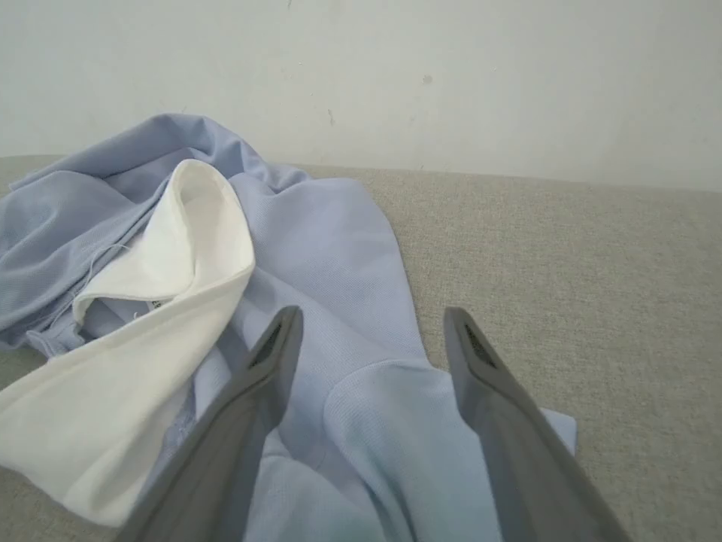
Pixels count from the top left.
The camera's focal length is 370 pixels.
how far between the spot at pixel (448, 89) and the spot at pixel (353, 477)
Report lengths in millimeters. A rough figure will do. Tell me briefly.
Estimated: 412 millimetres.
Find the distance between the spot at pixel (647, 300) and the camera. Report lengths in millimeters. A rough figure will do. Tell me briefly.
Close to 203 millimetres.
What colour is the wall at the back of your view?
Off-white
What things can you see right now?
I can see blue fabric, a white piece of cloth, a grey-beige surface, a pale wall and my two gripper fingers.
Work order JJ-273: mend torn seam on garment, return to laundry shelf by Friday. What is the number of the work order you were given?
The work order number is JJ-273.
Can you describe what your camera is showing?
My two dark gripper fingers are over some crumpled light blue fabric with a white strip of cloth on it, lying on a grey-beige surface in front of a pale wall.
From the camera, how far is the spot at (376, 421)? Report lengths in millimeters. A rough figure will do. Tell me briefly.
That's 137 millimetres.
